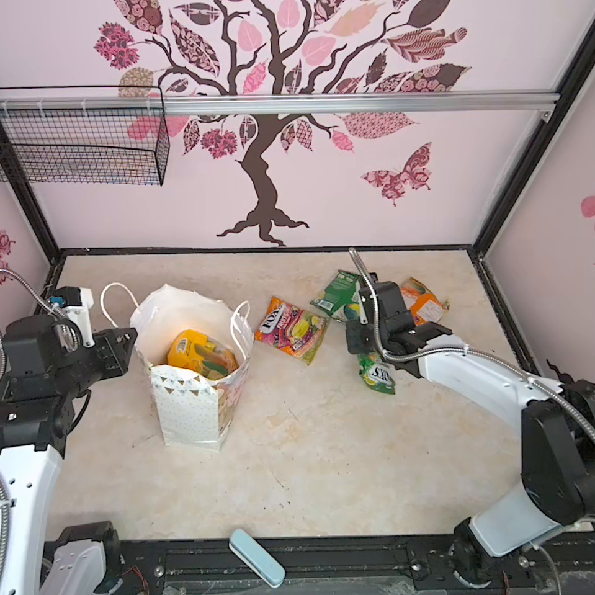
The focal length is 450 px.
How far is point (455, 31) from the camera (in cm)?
85.7
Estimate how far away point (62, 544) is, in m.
0.642
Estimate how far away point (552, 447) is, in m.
0.453
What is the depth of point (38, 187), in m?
1.115
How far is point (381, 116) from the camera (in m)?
0.999
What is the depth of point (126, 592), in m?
0.727
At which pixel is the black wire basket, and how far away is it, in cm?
(122, 131), 95.6 cm
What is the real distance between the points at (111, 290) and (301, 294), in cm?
55.8
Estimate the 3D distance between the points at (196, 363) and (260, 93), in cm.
57.2
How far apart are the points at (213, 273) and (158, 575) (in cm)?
68.7
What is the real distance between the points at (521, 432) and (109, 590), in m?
0.656
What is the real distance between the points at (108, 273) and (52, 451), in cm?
74.7
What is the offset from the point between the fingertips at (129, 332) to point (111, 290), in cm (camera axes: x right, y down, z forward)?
-1.4, -7.1, -5.2
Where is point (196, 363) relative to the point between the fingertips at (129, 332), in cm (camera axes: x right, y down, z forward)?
9.6, 6.9, 12.0
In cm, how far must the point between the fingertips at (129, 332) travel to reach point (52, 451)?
27.5
